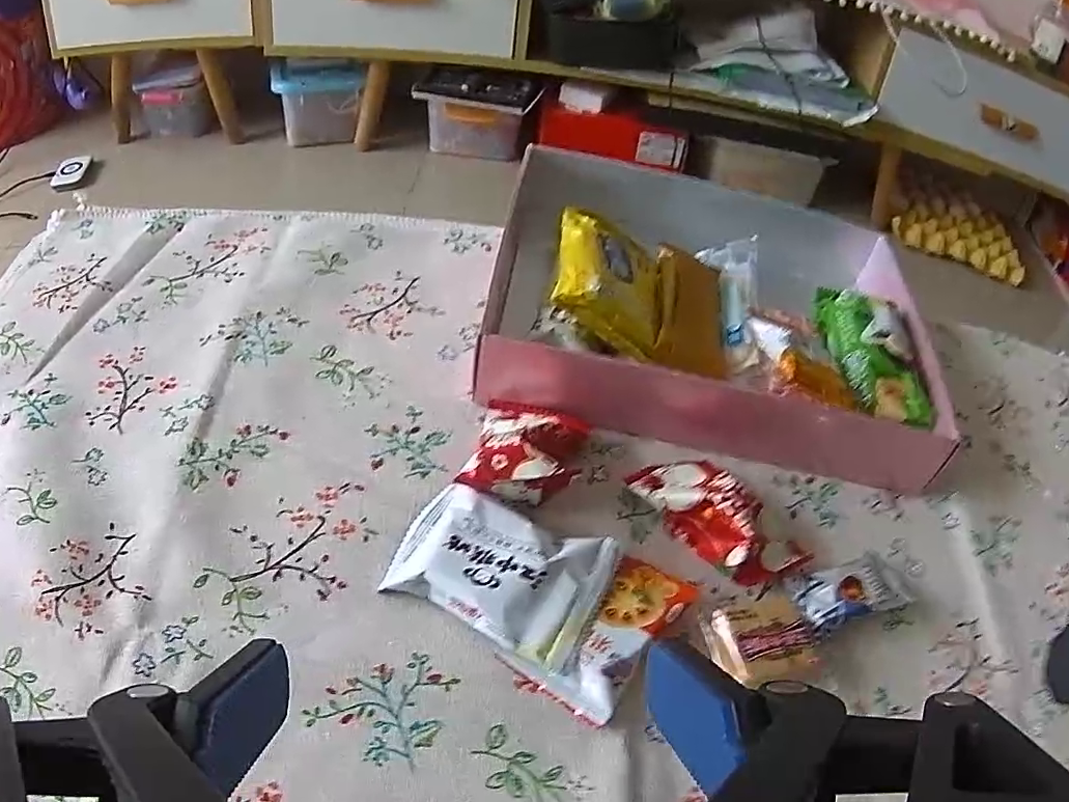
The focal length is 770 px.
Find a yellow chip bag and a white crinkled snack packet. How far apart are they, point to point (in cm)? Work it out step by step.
Yellow chip bag: pixel (608, 279), depth ~ 36.2 cm
White crinkled snack packet: pixel (470, 555), depth ~ 30.0 cm
Gap across the image ~ 14.2 cm
Depth gap = 36.2 - 30.0 = 6.2 cm
Total distance = sqrt(gap across the image**2 + depth gap**2) = sqrt(14.2**2 + 6.2**2) = 15.5 cm
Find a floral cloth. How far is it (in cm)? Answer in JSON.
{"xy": [188, 434], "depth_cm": 34.7}
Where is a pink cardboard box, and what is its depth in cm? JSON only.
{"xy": [810, 251], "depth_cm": 47.0}
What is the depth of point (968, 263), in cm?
111.5
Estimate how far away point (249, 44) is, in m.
1.006
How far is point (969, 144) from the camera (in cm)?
94.1
